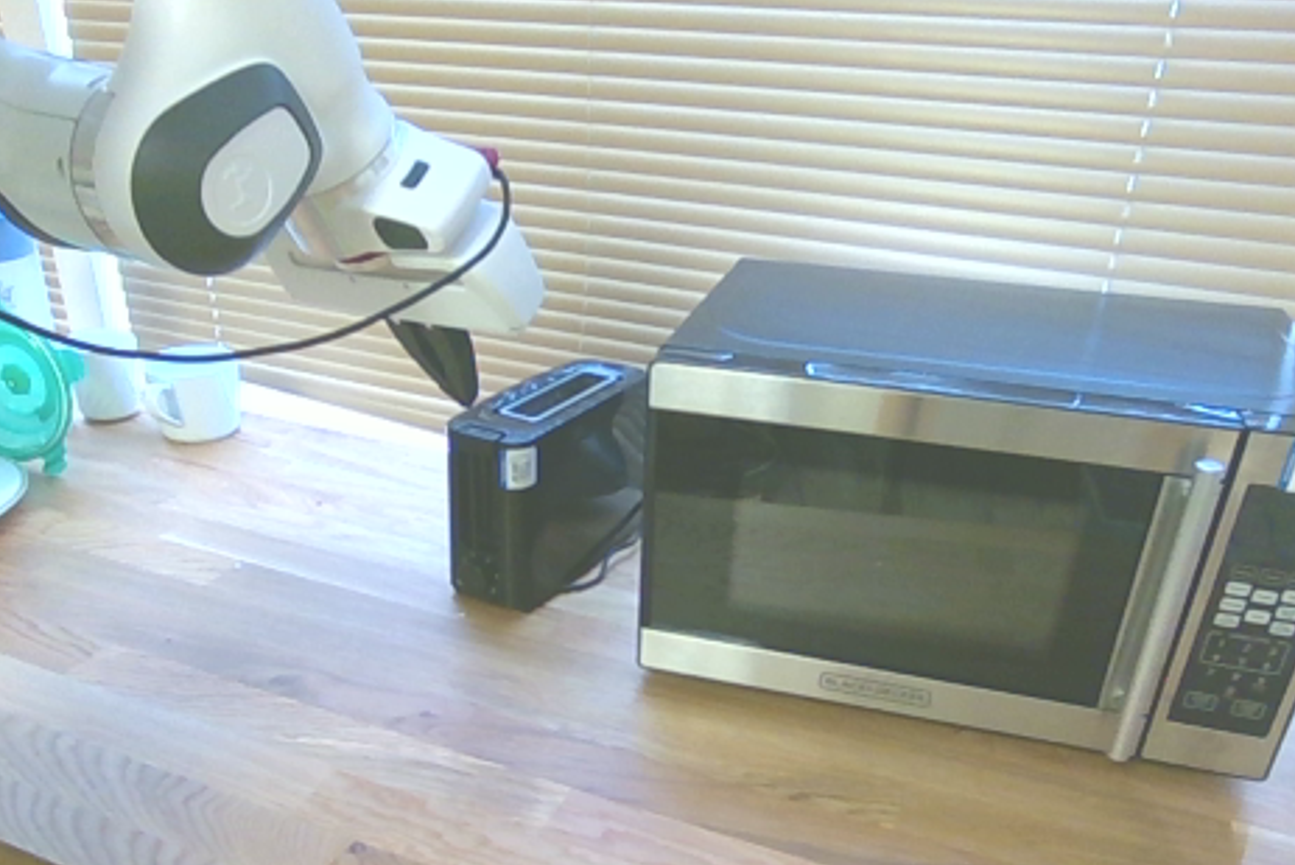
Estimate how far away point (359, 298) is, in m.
0.726
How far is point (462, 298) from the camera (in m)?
0.676
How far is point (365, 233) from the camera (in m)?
0.629
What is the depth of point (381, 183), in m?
0.616
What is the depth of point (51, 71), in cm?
55.4
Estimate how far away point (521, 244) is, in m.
0.654
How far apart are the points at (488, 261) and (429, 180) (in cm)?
5.4
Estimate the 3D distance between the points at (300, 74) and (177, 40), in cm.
6.3
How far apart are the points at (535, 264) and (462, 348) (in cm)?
11.2
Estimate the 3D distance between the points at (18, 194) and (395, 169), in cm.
19.4
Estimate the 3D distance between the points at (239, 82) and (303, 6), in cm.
5.8
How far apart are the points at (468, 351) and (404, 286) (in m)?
0.087
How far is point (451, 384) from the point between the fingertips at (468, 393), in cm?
2.2
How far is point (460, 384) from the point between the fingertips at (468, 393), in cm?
2.7
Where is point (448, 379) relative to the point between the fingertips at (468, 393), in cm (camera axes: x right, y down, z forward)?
-1.1, -0.6, -2.4
